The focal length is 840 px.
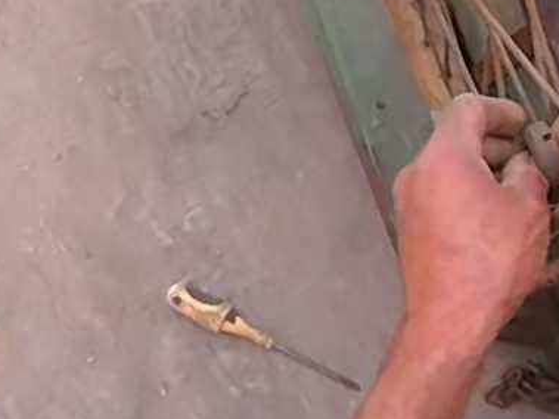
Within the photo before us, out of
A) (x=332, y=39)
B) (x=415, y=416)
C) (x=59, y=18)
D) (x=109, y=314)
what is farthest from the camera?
(x=59, y=18)

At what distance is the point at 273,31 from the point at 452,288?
637 mm

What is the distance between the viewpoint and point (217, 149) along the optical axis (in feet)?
3.097

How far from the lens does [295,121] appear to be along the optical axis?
951mm

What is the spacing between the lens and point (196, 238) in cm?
91.8

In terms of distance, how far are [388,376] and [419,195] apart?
0.089m

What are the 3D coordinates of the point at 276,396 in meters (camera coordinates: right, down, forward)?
(-0.001, 0.192, 0.878)

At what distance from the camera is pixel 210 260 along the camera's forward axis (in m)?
0.912

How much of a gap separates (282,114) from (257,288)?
0.657 ft

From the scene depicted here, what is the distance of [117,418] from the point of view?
87.1 cm

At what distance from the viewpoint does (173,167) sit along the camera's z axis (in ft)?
3.076

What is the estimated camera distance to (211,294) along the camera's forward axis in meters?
0.896

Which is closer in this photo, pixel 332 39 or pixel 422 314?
pixel 422 314

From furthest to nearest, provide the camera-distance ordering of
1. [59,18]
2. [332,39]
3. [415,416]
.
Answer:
[59,18] → [332,39] → [415,416]

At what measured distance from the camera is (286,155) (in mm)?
950

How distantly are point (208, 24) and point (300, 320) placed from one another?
0.357 m

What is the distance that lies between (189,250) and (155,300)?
62 millimetres

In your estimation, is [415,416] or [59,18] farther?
[59,18]

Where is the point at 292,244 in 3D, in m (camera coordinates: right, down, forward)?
(0.015, 0.037, 0.900)

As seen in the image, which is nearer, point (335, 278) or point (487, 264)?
point (487, 264)

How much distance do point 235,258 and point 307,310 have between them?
9.6 cm

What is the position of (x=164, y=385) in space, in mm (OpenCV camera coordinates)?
(-115, 179, 881)

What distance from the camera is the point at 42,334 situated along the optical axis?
0.899 m
